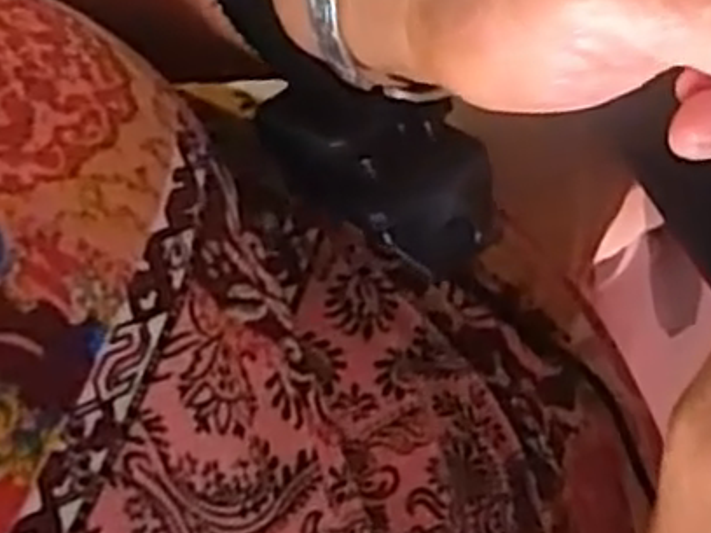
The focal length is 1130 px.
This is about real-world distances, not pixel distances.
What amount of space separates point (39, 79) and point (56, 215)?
1.20 inches

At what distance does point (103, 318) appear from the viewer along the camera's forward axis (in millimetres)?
226

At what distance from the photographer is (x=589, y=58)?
183mm

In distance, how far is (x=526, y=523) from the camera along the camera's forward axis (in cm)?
32.5

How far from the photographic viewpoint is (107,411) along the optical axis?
0.220m

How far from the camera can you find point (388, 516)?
11.02 inches

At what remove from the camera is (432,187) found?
0.886ft

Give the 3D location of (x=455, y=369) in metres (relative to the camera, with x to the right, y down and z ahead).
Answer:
(0.028, 0.028, 0.313)

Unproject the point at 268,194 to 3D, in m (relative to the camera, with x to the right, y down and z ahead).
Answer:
(-0.020, -0.019, 0.310)

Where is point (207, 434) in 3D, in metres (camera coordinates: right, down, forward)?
(-0.025, 0.030, 0.228)

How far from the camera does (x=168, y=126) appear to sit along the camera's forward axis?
256mm

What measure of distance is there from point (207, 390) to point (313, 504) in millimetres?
31

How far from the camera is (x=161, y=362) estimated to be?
229 millimetres

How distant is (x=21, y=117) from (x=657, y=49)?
12.1 cm

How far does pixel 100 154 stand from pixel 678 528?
13.1 cm

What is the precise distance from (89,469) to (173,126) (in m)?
0.077

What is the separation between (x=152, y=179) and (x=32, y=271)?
0.033 m

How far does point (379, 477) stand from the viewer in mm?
282
